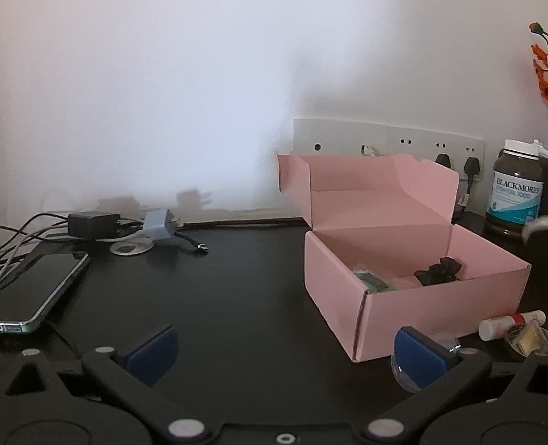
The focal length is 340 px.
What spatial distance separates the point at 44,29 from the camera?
386mm

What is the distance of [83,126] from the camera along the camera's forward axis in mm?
453

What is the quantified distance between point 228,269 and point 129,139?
274mm

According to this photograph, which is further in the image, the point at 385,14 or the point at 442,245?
the point at 385,14

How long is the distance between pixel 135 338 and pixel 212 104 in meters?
0.371

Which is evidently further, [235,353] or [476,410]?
[235,353]

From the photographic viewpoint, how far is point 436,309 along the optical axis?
0.719 feet

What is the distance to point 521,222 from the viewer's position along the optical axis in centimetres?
45.4

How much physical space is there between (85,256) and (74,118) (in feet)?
0.793

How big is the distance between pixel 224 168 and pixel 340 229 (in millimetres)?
269

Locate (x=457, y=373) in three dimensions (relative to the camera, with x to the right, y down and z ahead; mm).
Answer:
(45, 37, 69)

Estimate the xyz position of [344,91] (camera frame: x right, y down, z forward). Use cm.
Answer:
(11.5, -22.1, 53.2)

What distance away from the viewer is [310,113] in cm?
53.1

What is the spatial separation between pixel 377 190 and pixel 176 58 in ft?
1.154

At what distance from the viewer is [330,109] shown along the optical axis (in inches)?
21.07

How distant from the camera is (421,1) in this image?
506 mm

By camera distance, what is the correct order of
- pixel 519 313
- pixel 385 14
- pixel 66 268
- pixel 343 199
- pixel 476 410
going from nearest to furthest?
pixel 476 410, pixel 519 313, pixel 66 268, pixel 343 199, pixel 385 14

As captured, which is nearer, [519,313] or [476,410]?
[476,410]

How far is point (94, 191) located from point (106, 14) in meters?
0.287

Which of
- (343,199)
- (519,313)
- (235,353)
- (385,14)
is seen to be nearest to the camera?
(235,353)

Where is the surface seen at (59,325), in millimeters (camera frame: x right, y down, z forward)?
(-186, 85, 241)

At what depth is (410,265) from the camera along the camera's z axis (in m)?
0.342

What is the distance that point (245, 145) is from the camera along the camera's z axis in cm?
52.3
